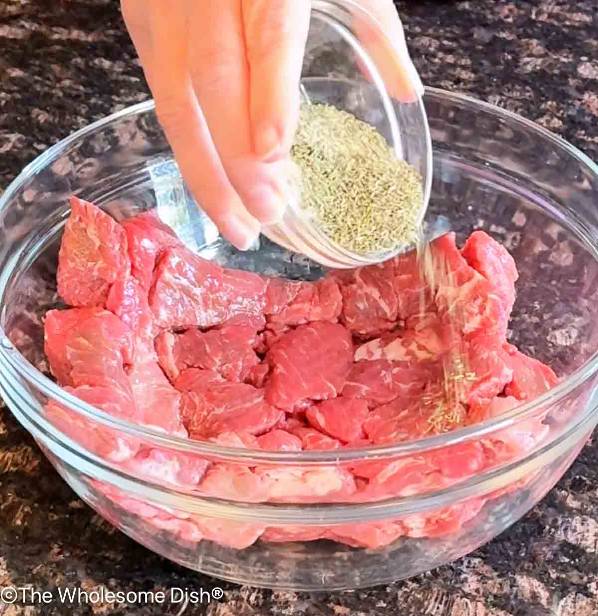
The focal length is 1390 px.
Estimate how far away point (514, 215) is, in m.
0.57
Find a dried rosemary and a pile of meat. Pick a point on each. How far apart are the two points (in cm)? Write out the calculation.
Dried rosemary: pixel (355, 183), depth ≈ 51.4 cm
Pile of meat: pixel (285, 371), depth ≈ 51.7 cm
Difference in the image plane ≈ 7.5 cm
Depth difference = 51.7 - 51.4 = 0.3 cm
Distance = √(difference in the image plane² + depth difference²) = √(7.5² + 0.3²) = 7.5 cm
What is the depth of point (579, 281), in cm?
54.1
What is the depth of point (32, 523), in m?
0.48
